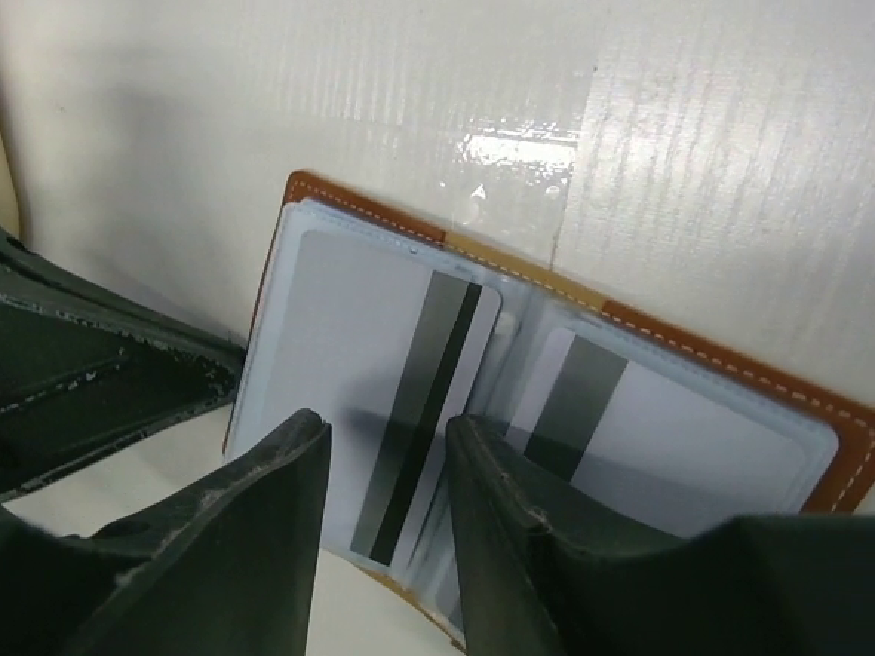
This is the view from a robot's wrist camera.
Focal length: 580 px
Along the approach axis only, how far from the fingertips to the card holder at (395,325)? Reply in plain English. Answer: Along the tool axis, the card holder at (395,325) sits beyond the tool tip by 2.2 cm.
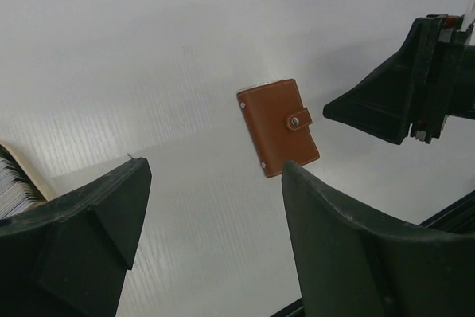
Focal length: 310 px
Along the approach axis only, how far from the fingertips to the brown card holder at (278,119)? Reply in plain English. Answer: Along the tool axis, the brown card holder at (278,119) sits beyond the tool tip by 15.8 cm.
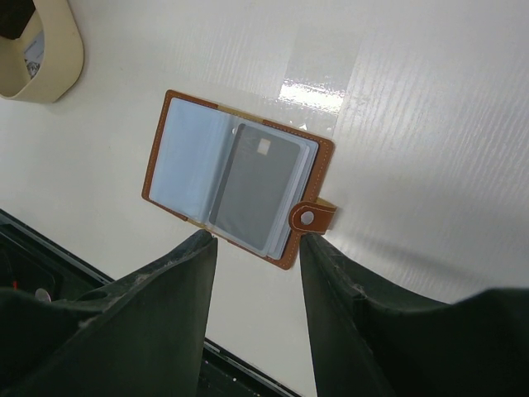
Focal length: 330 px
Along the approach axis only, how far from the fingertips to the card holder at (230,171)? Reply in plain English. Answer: Along the tool axis, the card holder at (230,171) sits beyond the tool tip by 9.8 cm.
